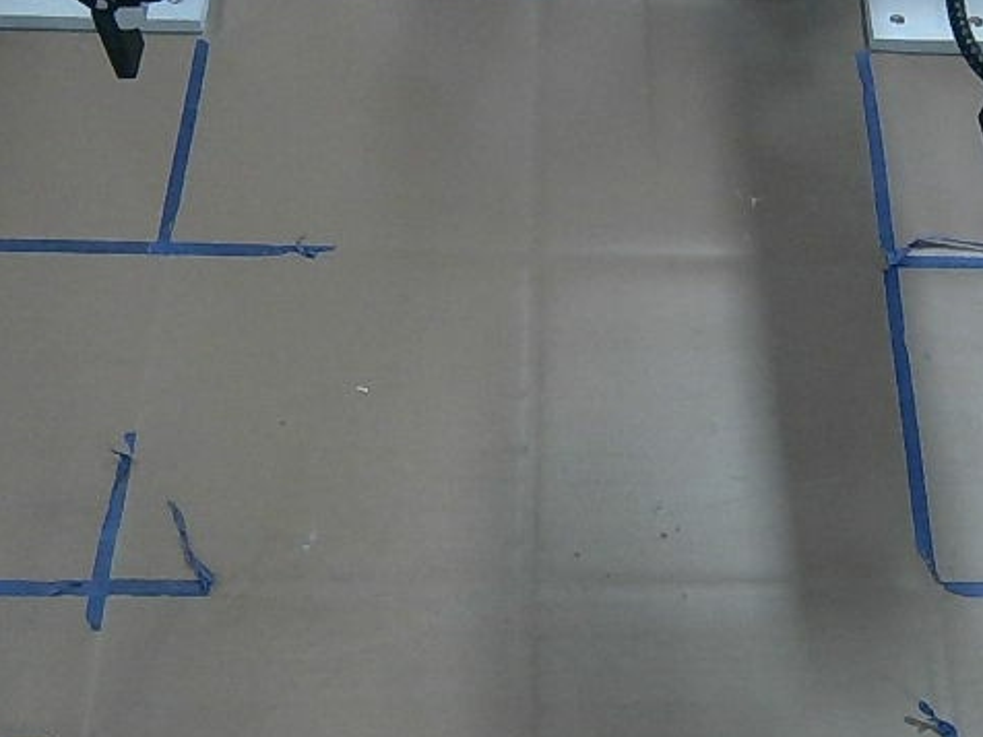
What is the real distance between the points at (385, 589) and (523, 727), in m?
0.117
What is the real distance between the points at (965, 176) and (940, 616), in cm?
33.8
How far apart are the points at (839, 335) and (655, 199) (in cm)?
16.2
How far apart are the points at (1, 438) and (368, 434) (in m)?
0.223
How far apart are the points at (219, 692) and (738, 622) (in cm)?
30.0
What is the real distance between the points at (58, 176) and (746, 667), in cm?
57.3
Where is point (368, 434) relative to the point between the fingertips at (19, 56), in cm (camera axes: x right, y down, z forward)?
8.4, 16.8, 30.9
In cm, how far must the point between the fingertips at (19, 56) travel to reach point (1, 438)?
36.4
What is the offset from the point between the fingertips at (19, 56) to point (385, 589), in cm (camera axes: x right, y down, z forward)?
10.4, 25.8, 25.7
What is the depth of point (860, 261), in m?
0.984
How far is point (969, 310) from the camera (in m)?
0.967
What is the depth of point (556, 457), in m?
0.899
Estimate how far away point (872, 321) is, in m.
0.959
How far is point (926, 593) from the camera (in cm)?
86.5
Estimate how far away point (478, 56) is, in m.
1.053
